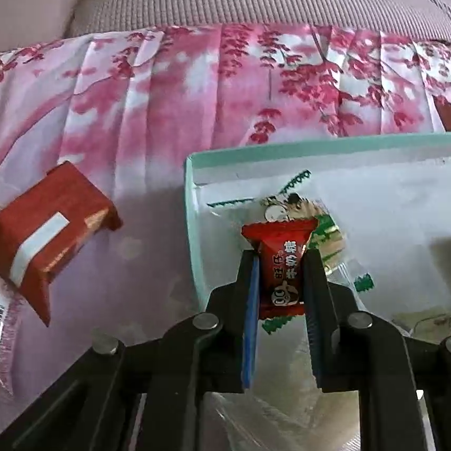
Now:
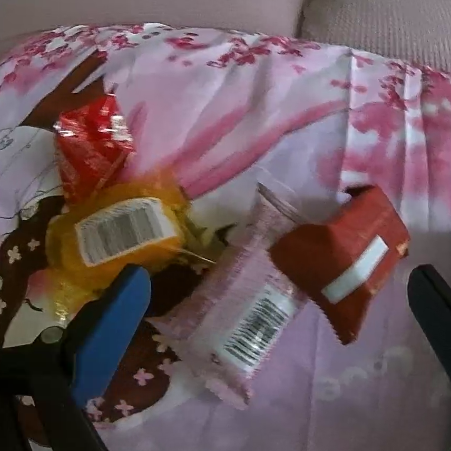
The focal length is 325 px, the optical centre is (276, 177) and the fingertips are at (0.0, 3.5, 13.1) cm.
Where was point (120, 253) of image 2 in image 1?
out of view
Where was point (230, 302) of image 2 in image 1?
out of view
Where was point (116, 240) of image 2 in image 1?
out of view
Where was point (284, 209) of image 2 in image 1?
out of view
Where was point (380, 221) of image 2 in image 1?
[65, 197]
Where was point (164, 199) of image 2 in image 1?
out of view
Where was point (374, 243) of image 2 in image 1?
[51, 220]
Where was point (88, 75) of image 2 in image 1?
out of view
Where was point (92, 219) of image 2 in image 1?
out of view
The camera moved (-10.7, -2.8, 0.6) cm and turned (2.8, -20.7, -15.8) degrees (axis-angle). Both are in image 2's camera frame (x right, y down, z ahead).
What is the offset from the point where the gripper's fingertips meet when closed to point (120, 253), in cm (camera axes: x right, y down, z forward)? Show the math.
Same point in image 1: out of view, so can't triangulate
Depth by eye ≈ 13.8 cm
Right of the camera ≈ -7.4 cm
Down from the camera ≈ 3.6 cm
Offset = (right, down, depth) - fingertips = (-7.4, 3.6, 13.8) - (0.0, 3.5, 13.1) = (-7.4, 0.1, 0.7) cm
Would closing now pinch that exact spot? no
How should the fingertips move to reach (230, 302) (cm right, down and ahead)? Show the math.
Same point in image 1: out of view, so can't triangulate
Depth by eye ≈ 13.6 cm
Right of the camera ≈ -2.1 cm
Down from the camera ≈ 5.6 cm
Offset = (right, down, depth) - fingertips = (-2.1, 5.6, 13.6) - (0.0, 3.5, 13.1) = (-2.1, 2.1, 0.5) cm
Would closing now pinch that exact spot? no
